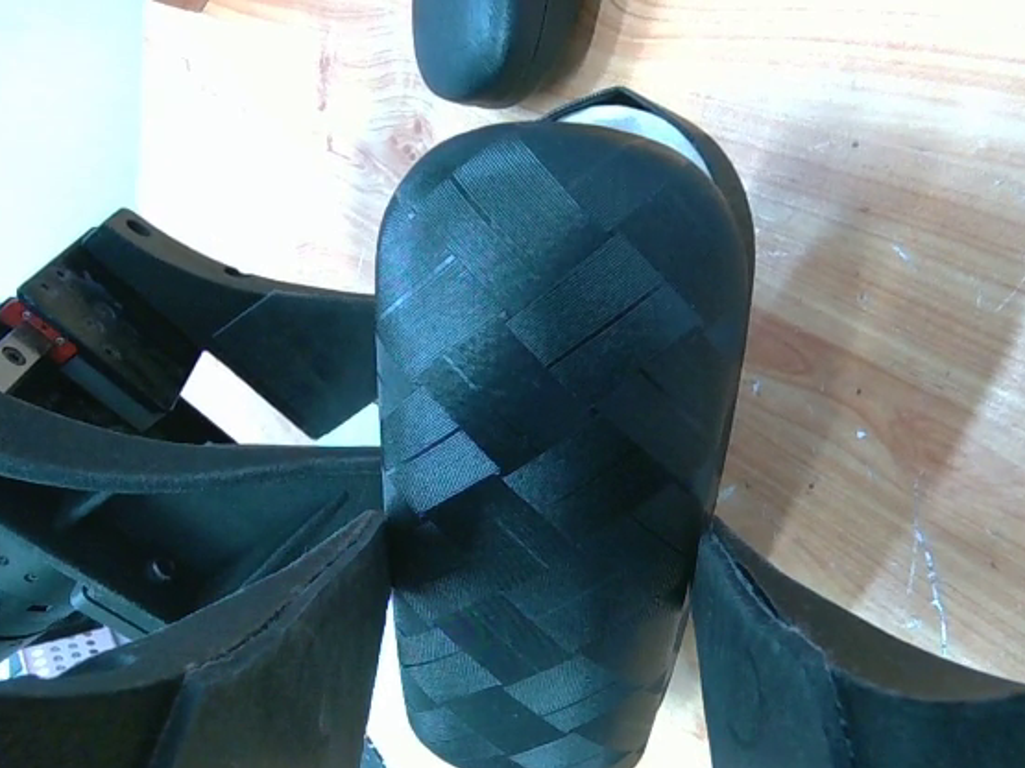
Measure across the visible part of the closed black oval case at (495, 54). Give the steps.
True size ≈ 5.2 cm
Opposite edges: (416, 54), (582, 54)
Size in the image = 582 − 416 = 166 px
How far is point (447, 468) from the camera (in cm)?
12.3
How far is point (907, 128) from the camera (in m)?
0.151
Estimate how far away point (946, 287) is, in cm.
14.8
